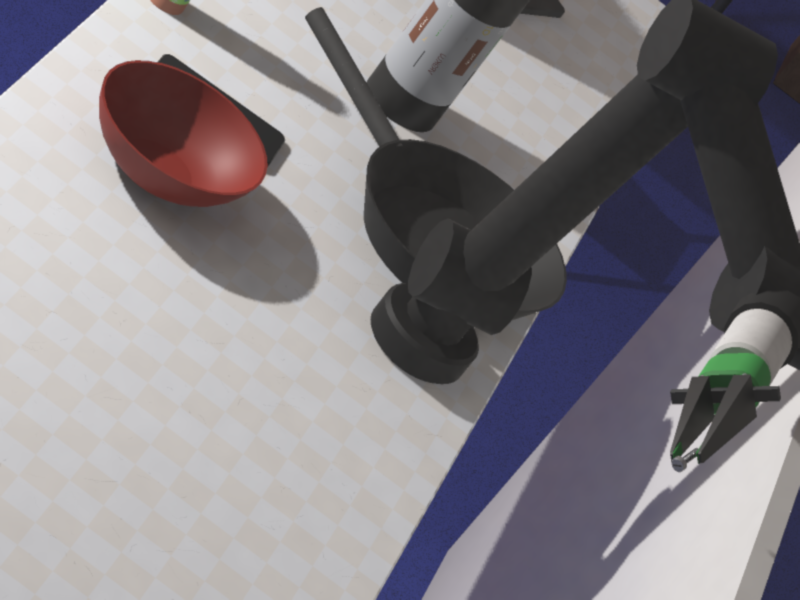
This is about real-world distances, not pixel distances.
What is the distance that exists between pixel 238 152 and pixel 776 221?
59.8 centimetres

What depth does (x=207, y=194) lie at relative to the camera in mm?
2528

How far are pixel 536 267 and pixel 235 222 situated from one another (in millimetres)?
365

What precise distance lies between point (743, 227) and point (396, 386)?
0.438 m

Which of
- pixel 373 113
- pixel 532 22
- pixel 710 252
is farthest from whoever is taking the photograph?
pixel 710 252

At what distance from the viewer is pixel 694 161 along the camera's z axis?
5303 mm

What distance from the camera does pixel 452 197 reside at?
112.66 inches

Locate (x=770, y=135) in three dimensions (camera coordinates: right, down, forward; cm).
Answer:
(75.2, -33.4, 557.3)

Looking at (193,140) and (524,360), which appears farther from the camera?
(524,360)

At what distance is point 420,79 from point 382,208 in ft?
0.597

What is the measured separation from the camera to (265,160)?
2.616 metres

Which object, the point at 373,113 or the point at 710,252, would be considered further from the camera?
the point at 710,252

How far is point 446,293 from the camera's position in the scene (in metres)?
2.554

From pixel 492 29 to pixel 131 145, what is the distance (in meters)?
0.504

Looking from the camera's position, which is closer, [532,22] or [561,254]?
[561,254]

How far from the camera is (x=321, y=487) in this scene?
240.5 cm

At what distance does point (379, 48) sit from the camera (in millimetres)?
3016

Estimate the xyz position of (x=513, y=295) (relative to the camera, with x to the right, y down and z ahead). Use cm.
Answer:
(10.6, -0.4, 256.6)

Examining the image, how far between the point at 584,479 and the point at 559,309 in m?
1.423

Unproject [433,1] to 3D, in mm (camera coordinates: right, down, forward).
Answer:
(35, -312, 2864)

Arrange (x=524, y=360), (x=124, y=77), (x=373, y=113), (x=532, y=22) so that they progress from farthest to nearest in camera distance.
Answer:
1. (x=524, y=360)
2. (x=532, y=22)
3. (x=373, y=113)
4. (x=124, y=77)

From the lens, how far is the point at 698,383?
2124 millimetres

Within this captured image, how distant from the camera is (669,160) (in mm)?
5248
